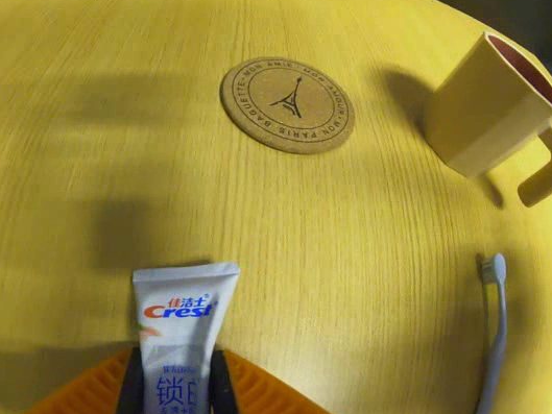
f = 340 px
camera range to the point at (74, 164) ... 157 millimetres
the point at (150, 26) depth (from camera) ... 224 millimetres
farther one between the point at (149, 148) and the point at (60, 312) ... The point at (149, 148)
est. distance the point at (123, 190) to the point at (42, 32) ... 202 millimetres
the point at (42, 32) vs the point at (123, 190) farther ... The point at (42, 32)
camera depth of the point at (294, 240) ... 173 millimetres
